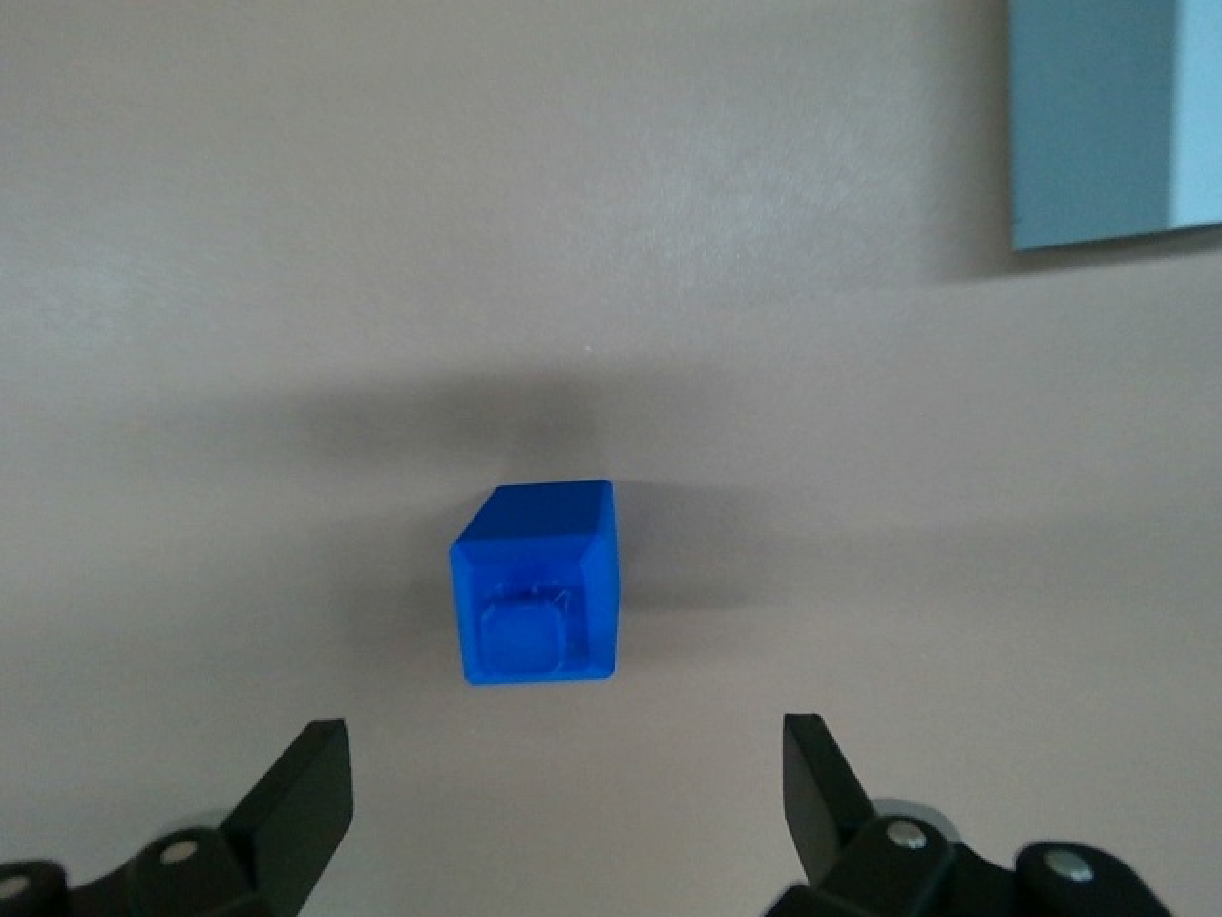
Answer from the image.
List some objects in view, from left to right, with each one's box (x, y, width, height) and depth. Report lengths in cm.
blue plastic cube: [449, 480, 170, 204]; 21.2 cm
light blue box: [1010, 0, 212, 250]; 18.9 cm

